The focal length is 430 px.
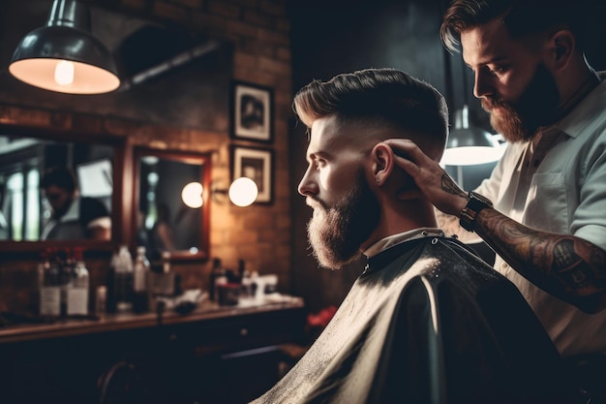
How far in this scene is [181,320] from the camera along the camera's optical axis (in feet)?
8.49

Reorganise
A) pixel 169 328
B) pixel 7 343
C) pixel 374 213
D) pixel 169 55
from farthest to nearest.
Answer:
pixel 169 55 > pixel 169 328 > pixel 7 343 > pixel 374 213

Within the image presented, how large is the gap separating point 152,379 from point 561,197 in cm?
229

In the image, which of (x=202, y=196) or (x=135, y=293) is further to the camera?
(x=202, y=196)

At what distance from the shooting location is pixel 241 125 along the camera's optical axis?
3799mm

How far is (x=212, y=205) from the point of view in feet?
11.8

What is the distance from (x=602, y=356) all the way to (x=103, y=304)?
258 centimetres

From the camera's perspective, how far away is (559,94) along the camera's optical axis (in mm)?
1247

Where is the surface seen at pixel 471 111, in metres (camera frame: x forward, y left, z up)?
(2.30, -0.90, 0.48)

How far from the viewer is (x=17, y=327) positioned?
2189 millimetres

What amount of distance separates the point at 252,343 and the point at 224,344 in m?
0.22

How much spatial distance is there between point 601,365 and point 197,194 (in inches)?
110

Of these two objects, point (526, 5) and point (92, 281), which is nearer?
point (526, 5)

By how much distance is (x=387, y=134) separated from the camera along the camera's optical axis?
1192 mm

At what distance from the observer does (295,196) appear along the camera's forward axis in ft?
13.4

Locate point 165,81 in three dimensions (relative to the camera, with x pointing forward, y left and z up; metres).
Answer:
(3.37, 1.08, 0.94)

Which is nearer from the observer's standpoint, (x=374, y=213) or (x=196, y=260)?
(x=374, y=213)

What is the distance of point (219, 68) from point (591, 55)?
2.71 metres

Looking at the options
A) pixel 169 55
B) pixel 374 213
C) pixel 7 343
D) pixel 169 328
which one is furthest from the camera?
pixel 169 55

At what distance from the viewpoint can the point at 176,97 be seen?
341cm

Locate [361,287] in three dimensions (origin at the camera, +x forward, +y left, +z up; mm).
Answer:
(1296, -177, -257)

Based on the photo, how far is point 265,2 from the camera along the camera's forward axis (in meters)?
4.11

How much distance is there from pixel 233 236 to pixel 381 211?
2.67m
